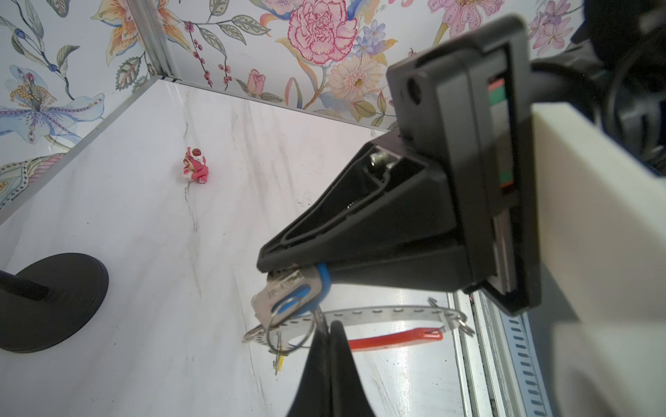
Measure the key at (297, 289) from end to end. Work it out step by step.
Actual size ~ 3.0 cm
Edges: (254, 311), (329, 274)
Apparent size = sqrt((329 - 254)**2 + (311 - 274)**2) = 84 px
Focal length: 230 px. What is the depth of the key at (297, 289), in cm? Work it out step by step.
Distance = focal length * actual size / apparent size = 230 * 3.0 / 84 = 8.2 cm
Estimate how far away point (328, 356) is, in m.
0.07
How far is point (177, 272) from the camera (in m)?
0.35
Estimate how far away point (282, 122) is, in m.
0.58
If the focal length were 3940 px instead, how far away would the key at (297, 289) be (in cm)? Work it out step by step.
Distance = focal length * actual size / apparent size = 3940 * 3.0 / 84 = 140.7 cm
